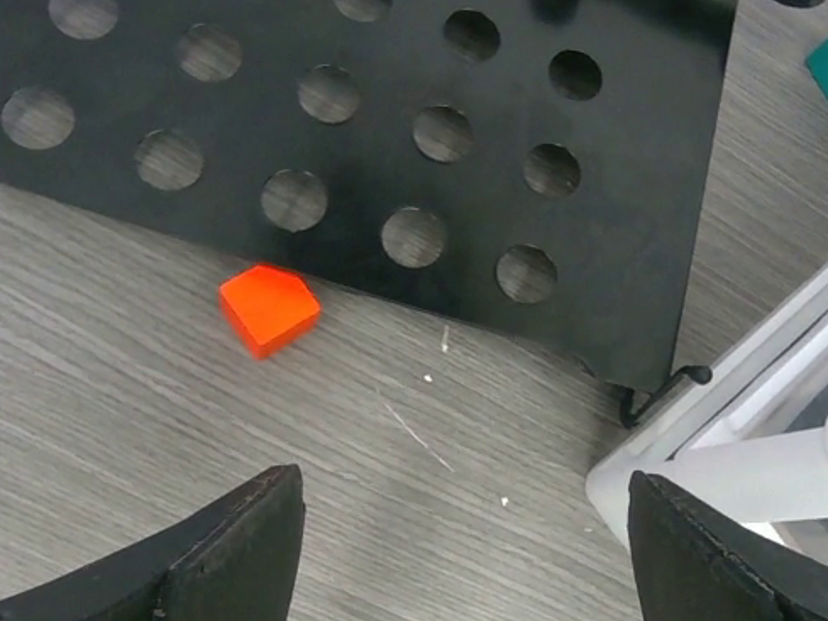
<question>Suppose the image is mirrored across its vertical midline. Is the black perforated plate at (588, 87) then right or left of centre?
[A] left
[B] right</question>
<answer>[A] left</answer>
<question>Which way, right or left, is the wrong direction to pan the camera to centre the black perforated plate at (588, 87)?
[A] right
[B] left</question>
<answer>[B] left</answer>
